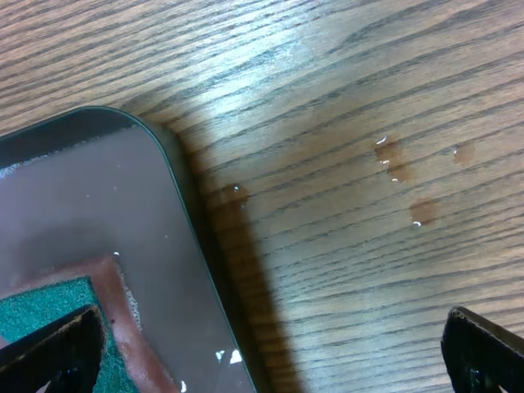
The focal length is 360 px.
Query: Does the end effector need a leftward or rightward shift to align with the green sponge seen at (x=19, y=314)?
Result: Left
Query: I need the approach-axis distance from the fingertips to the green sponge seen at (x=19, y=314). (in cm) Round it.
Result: Approx. 5cm
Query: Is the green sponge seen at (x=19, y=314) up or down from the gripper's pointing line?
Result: Down
